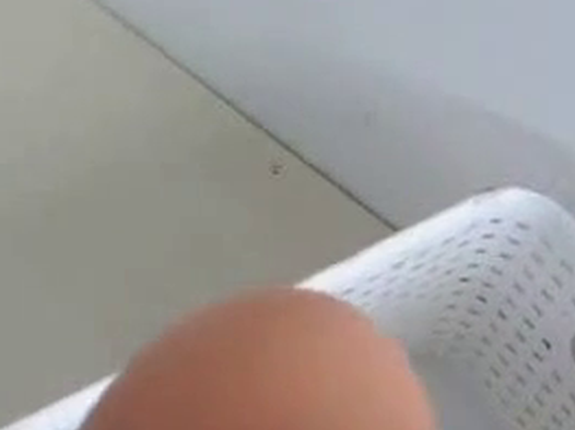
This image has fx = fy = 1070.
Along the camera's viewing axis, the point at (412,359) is 39.1 cm out.
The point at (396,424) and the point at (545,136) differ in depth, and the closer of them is the point at (396,424).
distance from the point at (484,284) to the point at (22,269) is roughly 16.7 cm
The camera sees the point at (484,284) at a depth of 36.4 cm.
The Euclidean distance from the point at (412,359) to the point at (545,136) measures 9.2 cm.
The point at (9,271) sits 39.5 cm from the camera.
